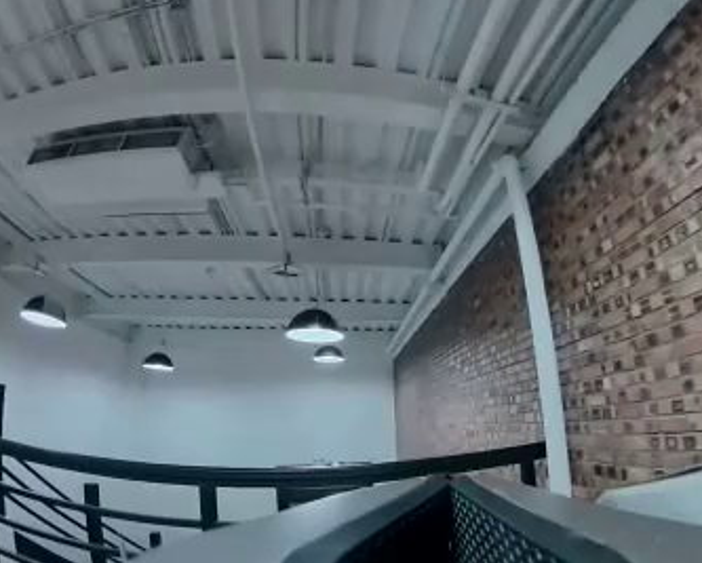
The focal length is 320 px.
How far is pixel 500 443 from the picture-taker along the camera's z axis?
5.791 feet

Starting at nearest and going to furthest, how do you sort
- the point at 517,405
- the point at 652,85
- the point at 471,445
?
1. the point at 652,85
2. the point at 517,405
3. the point at 471,445

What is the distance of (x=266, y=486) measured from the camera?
1.18 m

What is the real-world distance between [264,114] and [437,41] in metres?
1.19

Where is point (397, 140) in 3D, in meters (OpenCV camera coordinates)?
(0.295, -1.026, 2.243)

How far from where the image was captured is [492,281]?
2.11m

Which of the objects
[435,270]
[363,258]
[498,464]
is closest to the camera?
[498,464]

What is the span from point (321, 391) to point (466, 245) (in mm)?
4012

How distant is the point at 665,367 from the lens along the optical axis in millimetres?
673

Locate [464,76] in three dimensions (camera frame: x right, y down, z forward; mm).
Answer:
(467, -971, 1312)

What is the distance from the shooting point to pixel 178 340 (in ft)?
19.18

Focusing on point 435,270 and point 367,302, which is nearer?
point 435,270

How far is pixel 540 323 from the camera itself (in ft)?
3.99

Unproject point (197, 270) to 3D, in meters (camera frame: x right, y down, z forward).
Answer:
(-2.054, -0.165, 4.337)

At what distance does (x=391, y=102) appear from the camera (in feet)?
5.30

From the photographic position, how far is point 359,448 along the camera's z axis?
5173 millimetres

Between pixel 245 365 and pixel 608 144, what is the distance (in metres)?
5.94

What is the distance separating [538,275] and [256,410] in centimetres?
533.7

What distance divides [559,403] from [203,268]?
4281 mm

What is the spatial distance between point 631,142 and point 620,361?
2.884ft

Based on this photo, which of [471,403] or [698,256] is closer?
[698,256]

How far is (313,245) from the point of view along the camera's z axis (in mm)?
3448

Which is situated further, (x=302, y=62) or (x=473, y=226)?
(x=473, y=226)
